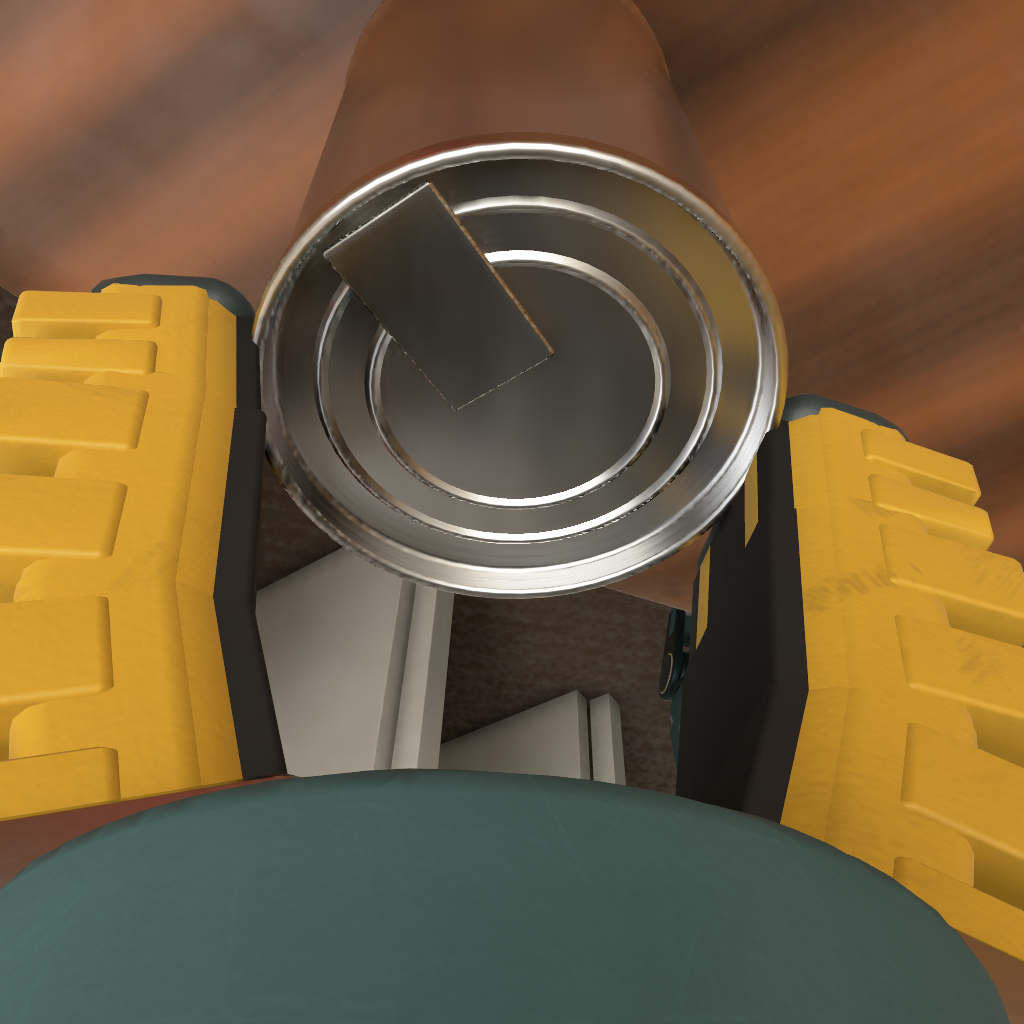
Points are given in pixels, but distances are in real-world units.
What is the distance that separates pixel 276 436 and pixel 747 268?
57mm

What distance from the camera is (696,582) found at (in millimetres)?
132

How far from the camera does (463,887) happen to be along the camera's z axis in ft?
0.14

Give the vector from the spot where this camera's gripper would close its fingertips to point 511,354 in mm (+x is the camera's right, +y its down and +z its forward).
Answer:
(2, -15, -8)

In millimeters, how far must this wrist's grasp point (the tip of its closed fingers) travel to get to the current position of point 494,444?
7

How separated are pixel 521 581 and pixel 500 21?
2.92 inches

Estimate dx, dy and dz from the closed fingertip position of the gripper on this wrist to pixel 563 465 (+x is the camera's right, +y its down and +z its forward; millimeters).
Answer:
(8, -4, 5)

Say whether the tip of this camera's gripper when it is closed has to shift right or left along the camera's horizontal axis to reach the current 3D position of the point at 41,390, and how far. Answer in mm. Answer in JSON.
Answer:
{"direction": "left", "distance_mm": 40}

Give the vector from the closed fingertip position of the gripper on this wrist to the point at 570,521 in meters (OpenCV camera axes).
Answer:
(0.009, 0.003, 0.011)

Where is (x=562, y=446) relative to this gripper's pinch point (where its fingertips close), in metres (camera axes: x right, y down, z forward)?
(0.008, -0.006, 0.003)

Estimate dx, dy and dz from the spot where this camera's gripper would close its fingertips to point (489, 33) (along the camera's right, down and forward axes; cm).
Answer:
(-0.1, -5.9, 0.7)

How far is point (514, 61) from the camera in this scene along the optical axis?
0.12 meters

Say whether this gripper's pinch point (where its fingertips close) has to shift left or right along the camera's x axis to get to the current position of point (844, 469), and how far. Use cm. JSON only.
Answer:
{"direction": "right", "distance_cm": 3.8}

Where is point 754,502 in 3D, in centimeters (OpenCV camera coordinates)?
(2.7, -0.1, 11.1)

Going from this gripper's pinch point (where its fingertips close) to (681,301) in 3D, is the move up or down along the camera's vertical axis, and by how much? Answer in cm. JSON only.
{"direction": "up", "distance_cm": 2.1}

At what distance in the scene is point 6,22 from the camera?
0.673 ft

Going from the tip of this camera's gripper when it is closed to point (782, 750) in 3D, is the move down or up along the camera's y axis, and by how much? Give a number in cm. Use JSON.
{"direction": "down", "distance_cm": 2.1}

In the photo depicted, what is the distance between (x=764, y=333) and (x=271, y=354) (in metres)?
0.06

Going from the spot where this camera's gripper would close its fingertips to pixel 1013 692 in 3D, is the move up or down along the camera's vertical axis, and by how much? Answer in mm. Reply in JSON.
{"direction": "down", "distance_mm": 18}

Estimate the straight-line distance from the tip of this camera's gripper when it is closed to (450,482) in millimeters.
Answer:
9
